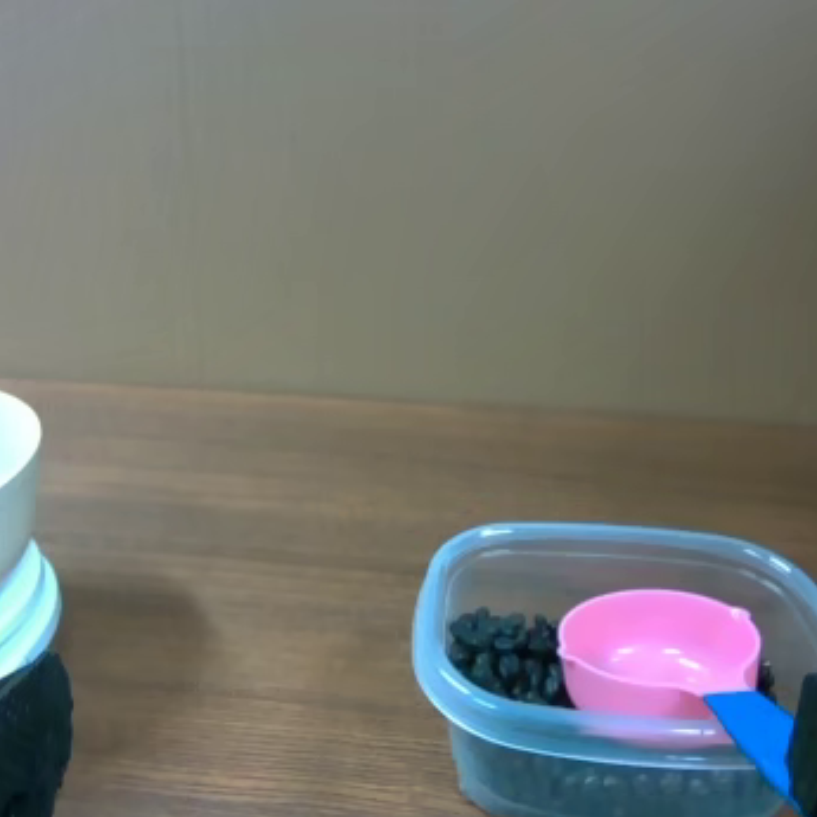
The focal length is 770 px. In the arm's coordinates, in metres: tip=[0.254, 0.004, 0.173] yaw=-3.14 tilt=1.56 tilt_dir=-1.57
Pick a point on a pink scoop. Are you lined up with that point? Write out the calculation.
Pink scoop: pixel (659, 647)
Going straight down, the gripper lands: below the picture
Error right in the picture ≈ 0.093 m
Error up in the picture ≈ 0.175 m
Picture right, in the arm's axes = (cos(yaw), sin(yaw)) = (cos(-3.14), sin(-3.14)) = (-1.000, -0.002)
Picture up, in the arm's axes = (-sin(yaw), cos(yaw)) = (0.002, -1.000)
Move = error right × picture right + error up × picture up = 0.093 × (-1.000, -0.002) + 0.175 × (0.002, -1.000) = (-0.093, -0.175) m
Target = tip + move = (0.254, 0.004) + (-0.093, -0.175) = (0.161, -0.171) m
Length of the move = √((-0.093)² + (-0.175)²) = 0.198 m
Lined up (within 0.02 m)? 0.198 ≥ 0.02, so no
